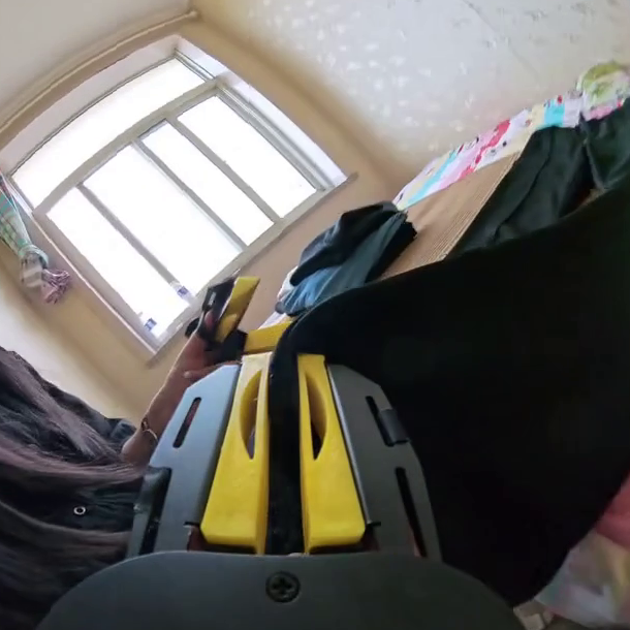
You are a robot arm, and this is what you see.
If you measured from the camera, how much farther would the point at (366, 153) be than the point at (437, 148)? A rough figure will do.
44 cm
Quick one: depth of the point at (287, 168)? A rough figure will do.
214 cm
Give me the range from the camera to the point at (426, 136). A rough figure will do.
162 cm
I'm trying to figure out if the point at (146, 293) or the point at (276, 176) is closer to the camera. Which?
The point at (146, 293)
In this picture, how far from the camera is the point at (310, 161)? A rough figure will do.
211 cm
